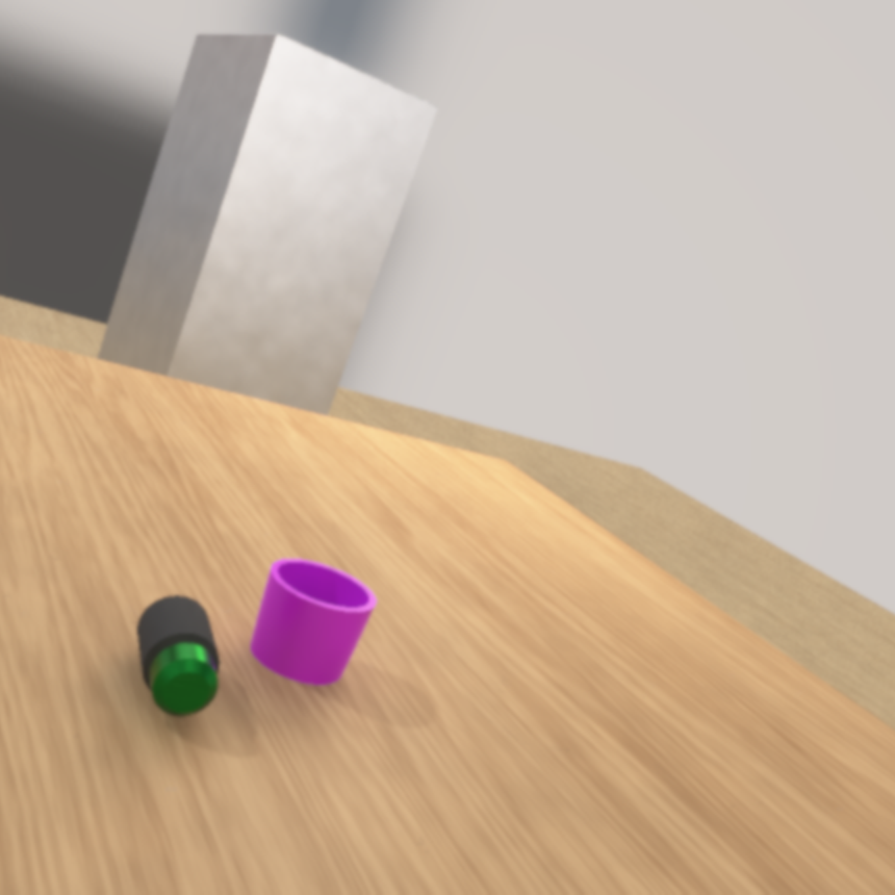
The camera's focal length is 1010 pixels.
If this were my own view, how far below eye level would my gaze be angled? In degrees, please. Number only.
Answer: 11
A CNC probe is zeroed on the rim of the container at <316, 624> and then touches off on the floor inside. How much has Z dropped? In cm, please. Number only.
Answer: 2.6
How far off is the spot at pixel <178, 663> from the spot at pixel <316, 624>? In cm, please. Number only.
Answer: 6.0
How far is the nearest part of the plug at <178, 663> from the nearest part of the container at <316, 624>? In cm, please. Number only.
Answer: 2.3
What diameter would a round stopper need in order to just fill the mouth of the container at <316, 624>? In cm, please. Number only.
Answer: 3.3
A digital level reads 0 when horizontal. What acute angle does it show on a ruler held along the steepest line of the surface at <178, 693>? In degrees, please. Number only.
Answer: 90
